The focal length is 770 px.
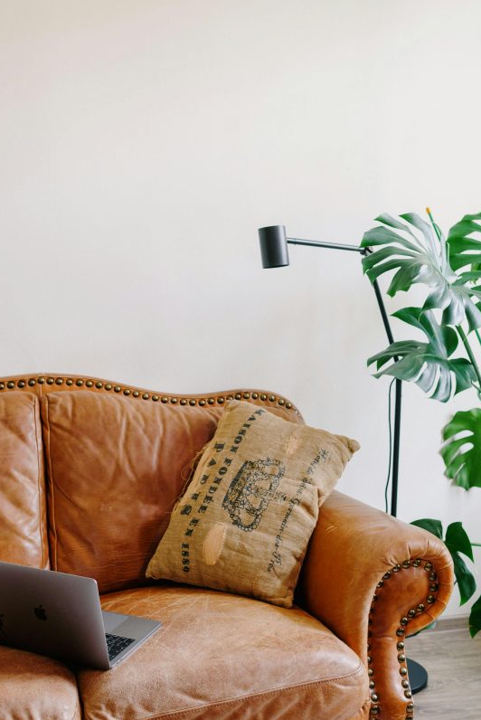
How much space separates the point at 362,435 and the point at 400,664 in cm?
103

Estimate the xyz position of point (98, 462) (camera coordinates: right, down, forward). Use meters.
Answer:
(-0.39, 0.28, 2.14)

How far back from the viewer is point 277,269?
8.60 feet

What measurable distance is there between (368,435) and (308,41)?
1359mm

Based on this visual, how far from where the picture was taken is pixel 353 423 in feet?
8.87

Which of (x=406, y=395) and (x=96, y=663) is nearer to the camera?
(x=96, y=663)

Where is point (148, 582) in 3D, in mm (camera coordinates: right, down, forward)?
(-248, 600, 2108)

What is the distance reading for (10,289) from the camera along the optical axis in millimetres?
2359

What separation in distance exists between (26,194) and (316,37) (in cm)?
110

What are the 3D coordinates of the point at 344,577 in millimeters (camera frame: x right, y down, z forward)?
(235, 490, 1769)

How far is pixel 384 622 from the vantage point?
1751 millimetres

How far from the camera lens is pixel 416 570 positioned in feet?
5.72

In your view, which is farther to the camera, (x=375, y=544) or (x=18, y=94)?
(x=18, y=94)

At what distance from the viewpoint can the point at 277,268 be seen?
2480 mm

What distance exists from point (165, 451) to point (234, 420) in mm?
217

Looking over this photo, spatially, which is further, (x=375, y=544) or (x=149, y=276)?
(x=149, y=276)

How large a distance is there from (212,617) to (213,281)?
1.14m

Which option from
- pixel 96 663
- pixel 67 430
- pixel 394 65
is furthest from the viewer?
pixel 394 65

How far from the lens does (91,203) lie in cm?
242

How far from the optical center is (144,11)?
7.89 ft

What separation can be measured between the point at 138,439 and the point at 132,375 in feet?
1.12

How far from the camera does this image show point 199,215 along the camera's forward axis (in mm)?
2513

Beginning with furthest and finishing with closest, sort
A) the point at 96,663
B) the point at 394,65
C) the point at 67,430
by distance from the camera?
the point at 394,65 → the point at 67,430 → the point at 96,663
